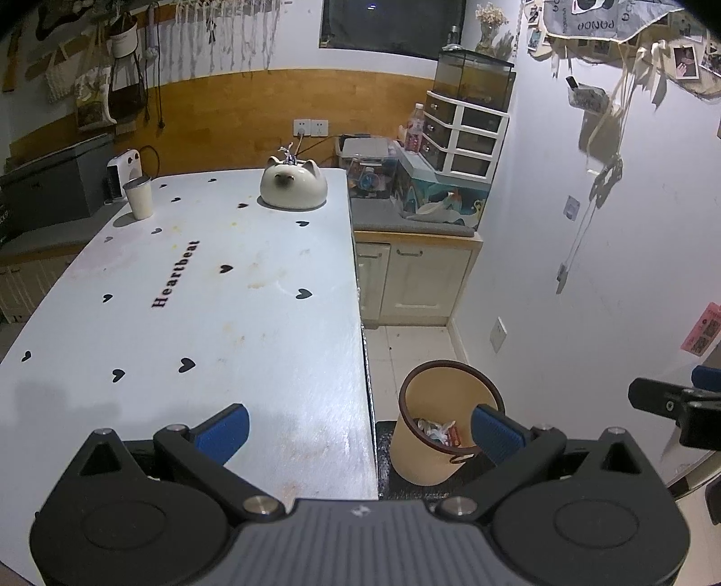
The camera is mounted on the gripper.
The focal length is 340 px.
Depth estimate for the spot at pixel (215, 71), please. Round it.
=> 114 centimeters
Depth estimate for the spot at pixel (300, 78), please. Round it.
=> 124 centimeters
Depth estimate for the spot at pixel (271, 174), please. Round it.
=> 75 centimeters
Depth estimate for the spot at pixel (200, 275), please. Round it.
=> 58 centimeters
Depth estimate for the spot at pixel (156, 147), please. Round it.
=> 135 centimeters
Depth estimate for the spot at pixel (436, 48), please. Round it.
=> 118 centimeters
